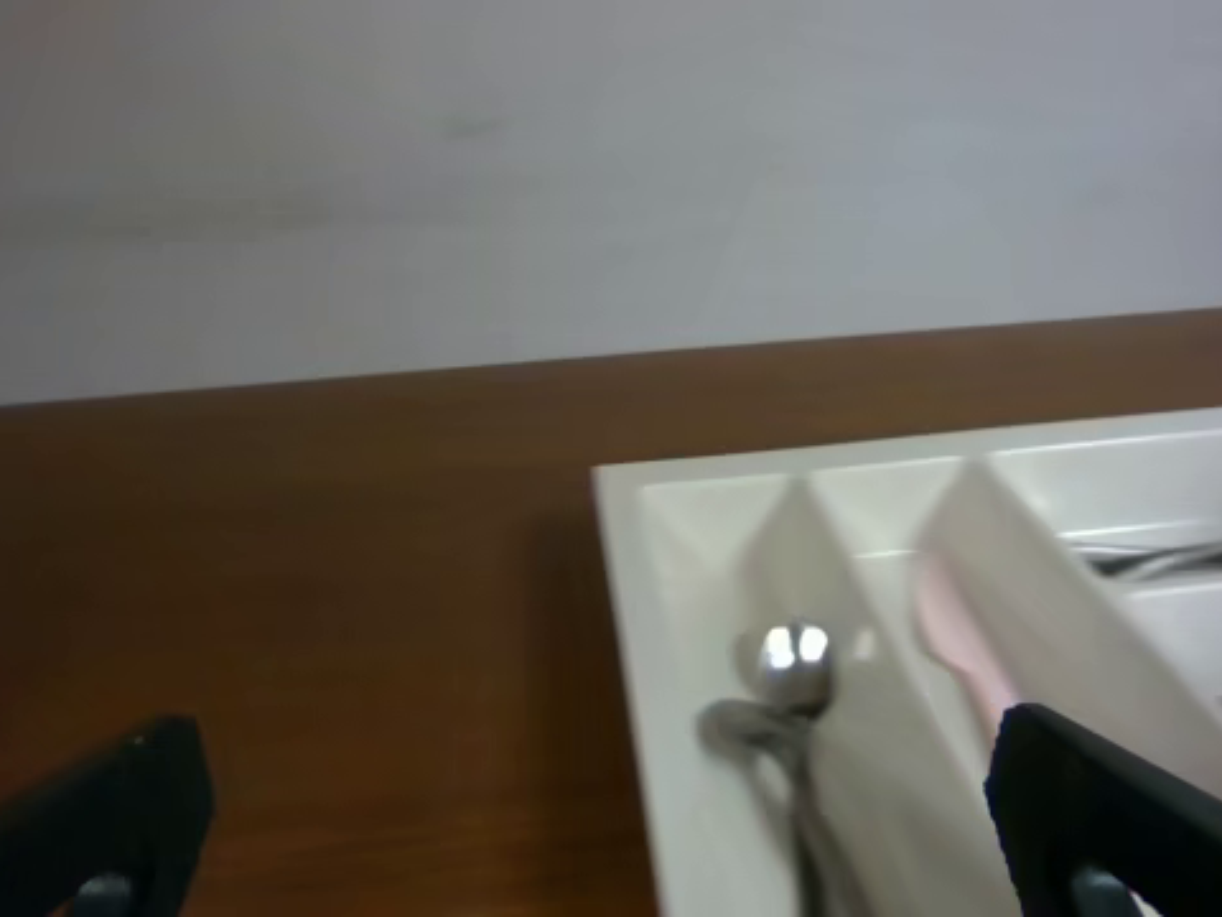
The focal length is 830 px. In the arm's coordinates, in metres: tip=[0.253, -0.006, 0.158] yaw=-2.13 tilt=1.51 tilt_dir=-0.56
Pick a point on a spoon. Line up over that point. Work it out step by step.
Spoon: pixel (785, 668)
Spot straight below the gripper: below the picture
Gap right in the picture ≈ 0.060 m
Gap up in the picture ≈ 0.166 m
Picture right, in the arm's axes = (cos(yaw), sin(yaw)) = (cos(-2.13), sin(-2.13)) = (-0.531, -0.848)
Picture up, in the arm's axes = (-sin(yaw), cos(yaw)) = (0.848, -0.531)
Move = gap right × picture right + gap up × picture up = 0.060 × (-0.531, -0.848) + 0.166 × (0.848, -0.531) = (0.109, -0.139) m
Goal = tip + move = (0.253, -0.006) + (0.109, -0.139) = (0.362, -0.145) m
Distance to move = √(0.109² + (-0.139)²) = 0.177 m
Lined up before moving (within 0.02 m)? 0.177 ≥ 0.02, so no
